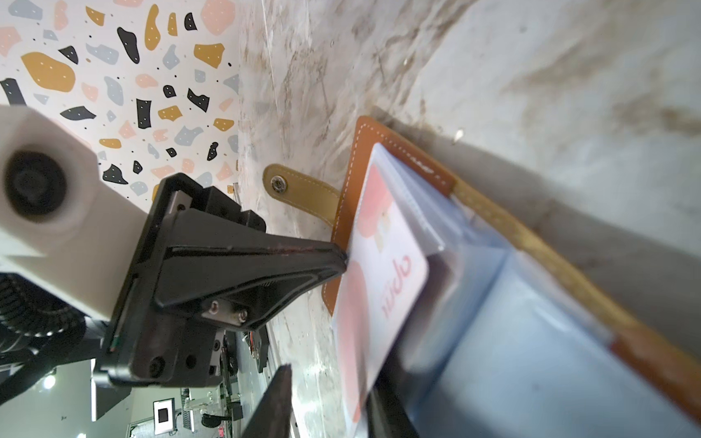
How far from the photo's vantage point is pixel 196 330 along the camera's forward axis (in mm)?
132

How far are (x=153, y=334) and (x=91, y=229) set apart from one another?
0.156 ft

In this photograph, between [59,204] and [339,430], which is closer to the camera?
[59,204]

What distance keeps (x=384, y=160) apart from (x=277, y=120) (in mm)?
196

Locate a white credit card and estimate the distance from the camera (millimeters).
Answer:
[384,275], 83 millimeters

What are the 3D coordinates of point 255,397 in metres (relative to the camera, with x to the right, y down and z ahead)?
(-0.166, 0.291, 0.467)

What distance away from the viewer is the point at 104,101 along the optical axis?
47.3 cm

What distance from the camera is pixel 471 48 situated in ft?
0.252

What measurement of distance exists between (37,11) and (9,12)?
0.035 m

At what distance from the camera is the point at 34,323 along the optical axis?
125 mm

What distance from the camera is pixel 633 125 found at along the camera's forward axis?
5.1 centimetres

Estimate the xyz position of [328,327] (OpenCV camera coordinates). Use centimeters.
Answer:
(-1.4, 6.3, 17.1)

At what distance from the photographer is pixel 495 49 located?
7.1cm

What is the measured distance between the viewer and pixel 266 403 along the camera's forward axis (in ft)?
0.237

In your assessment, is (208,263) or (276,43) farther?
(276,43)

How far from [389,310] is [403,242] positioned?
0.060 ft

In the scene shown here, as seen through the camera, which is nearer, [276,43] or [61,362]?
[61,362]

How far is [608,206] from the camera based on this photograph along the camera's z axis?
54 millimetres
